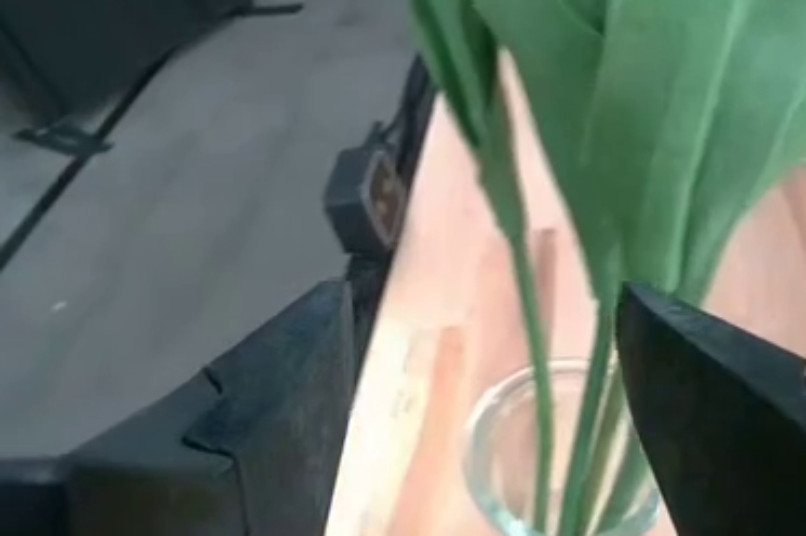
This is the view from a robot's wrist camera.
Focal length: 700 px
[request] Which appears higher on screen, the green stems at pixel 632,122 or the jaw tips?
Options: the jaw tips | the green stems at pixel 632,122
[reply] the green stems at pixel 632,122
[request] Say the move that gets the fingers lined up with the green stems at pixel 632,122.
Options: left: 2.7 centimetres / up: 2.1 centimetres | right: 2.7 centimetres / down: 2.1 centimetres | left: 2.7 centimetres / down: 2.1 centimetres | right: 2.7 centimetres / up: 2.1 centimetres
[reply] right: 2.7 centimetres / up: 2.1 centimetres
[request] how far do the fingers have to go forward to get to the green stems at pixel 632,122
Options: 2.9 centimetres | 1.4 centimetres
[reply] 2.9 centimetres
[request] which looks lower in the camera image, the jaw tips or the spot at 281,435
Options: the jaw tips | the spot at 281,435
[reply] the spot at 281,435
